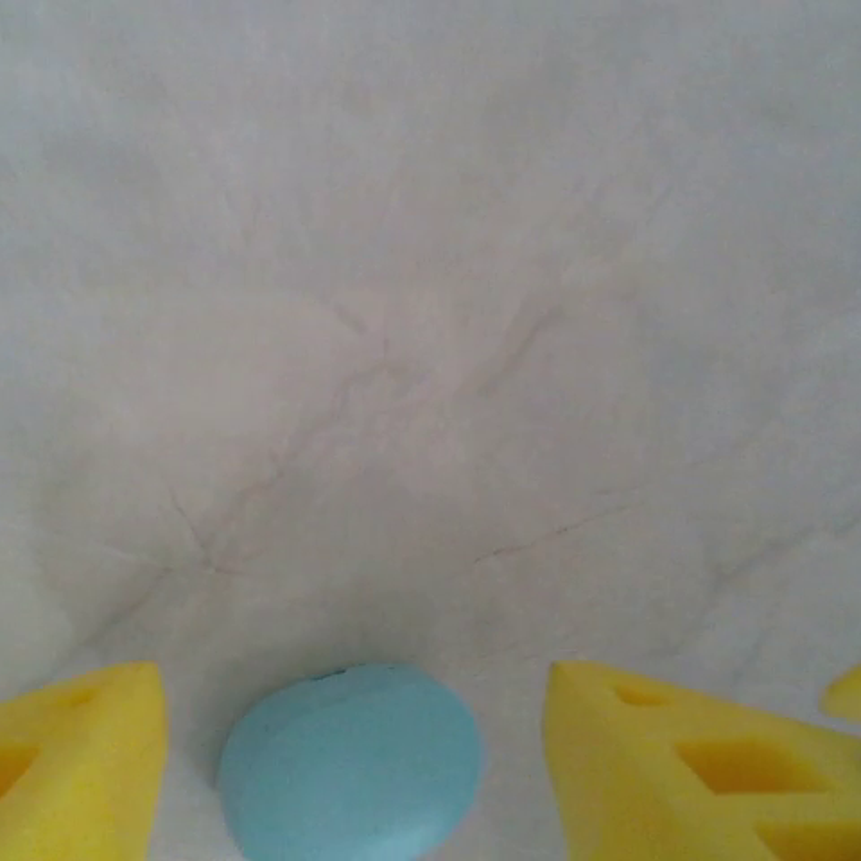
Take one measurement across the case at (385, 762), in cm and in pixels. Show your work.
Physical size: about 6.0 cm
Edges: (219, 762), (483, 762)
Size in pixels = 483 - 219 = 264 px
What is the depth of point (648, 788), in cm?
6.3
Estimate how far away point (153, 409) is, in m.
0.157
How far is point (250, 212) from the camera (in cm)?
16.7
